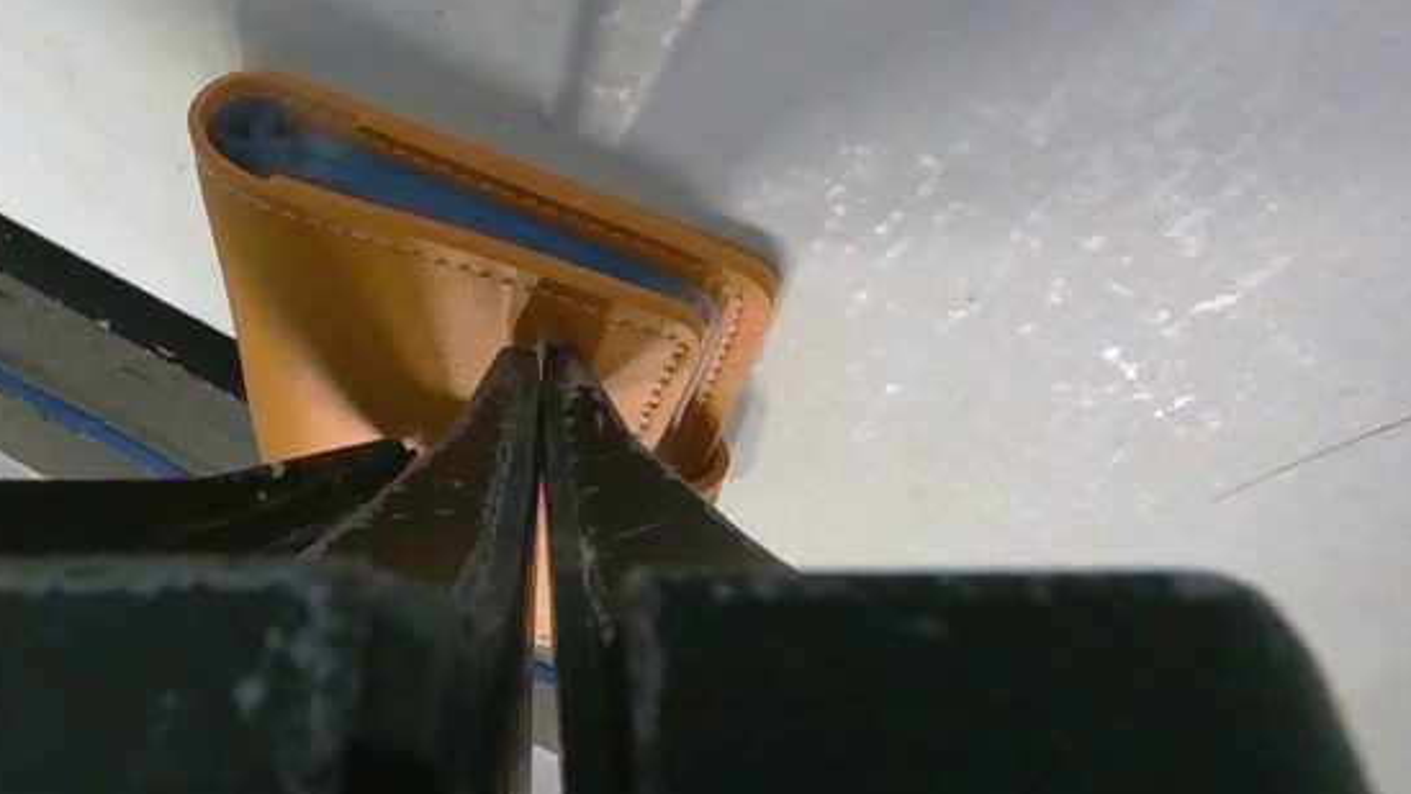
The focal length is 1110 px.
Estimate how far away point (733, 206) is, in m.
0.131
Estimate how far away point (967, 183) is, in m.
0.115
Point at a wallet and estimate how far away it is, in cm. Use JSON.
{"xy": [420, 255], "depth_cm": 13.9}
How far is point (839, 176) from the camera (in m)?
0.121
